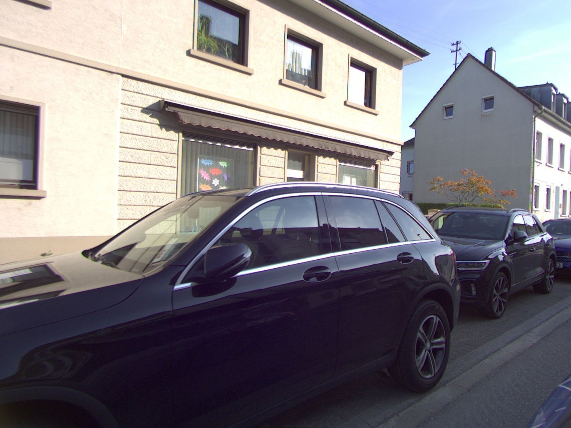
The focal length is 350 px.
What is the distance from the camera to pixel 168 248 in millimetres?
3250

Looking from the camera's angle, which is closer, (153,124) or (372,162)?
(153,124)

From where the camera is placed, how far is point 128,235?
9.21 feet

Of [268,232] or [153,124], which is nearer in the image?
[268,232]

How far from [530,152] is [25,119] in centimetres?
2529

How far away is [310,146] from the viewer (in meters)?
10.1

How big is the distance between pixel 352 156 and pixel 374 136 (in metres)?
1.37

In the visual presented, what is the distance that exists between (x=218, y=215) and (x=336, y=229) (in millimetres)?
860

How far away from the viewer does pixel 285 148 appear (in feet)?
31.3

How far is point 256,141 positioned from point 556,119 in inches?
986

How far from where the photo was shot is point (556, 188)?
981 inches

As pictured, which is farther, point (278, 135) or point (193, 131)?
point (278, 135)

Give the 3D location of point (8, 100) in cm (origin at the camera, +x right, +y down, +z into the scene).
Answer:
(-463, -182, 590)

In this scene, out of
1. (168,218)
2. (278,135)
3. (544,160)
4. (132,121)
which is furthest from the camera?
(544,160)

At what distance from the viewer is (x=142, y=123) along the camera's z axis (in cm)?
717

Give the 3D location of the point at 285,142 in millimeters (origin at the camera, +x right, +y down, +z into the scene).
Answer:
(-10, -1855, 9546)

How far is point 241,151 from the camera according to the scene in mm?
9403

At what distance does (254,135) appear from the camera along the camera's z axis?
8904mm

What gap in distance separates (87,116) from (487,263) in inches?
278

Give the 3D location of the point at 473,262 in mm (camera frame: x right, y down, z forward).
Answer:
(2567, 642, 4846)

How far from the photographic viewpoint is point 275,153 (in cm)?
934

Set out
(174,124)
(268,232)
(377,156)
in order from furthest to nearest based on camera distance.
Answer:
(377,156) > (174,124) > (268,232)

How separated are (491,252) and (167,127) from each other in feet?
21.0
